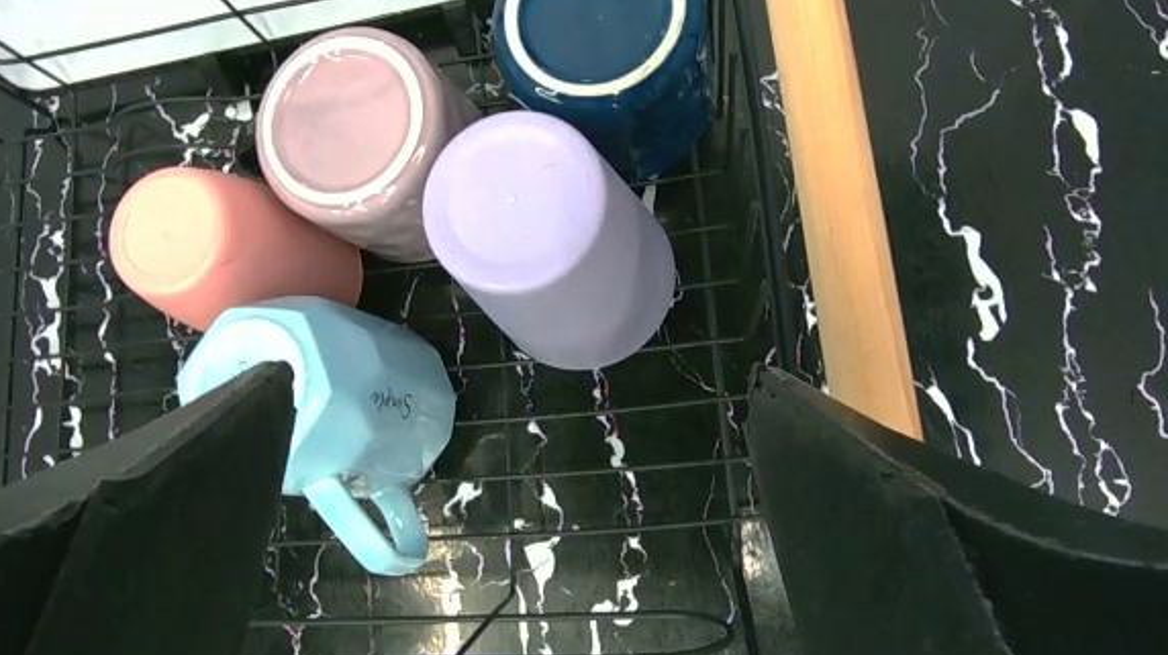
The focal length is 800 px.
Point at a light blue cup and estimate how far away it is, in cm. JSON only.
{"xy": [372, 392], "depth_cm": 30.2}
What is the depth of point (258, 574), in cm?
13.3
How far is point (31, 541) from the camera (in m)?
0.074
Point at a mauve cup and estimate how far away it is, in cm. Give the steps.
Position in the image: (358, 117)
Edges: (330, 229), (393, 35)
Size in pixels = sqrt((393 - 330)^2 + (229 - 35)^2) = 204 px
Physical size ≈ 8.2 cm
Distance from the camera = focal length * physical size / size in pixels = 800 * 8.2 / 204 = 32.2 cm
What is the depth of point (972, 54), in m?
0.377
